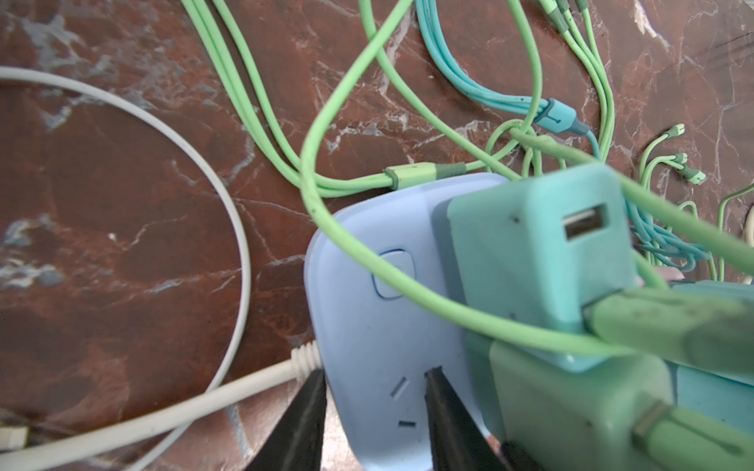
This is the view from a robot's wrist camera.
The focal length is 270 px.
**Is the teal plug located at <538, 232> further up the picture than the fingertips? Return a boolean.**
true

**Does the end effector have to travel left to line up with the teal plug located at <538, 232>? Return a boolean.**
false

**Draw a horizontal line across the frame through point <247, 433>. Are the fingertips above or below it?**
above

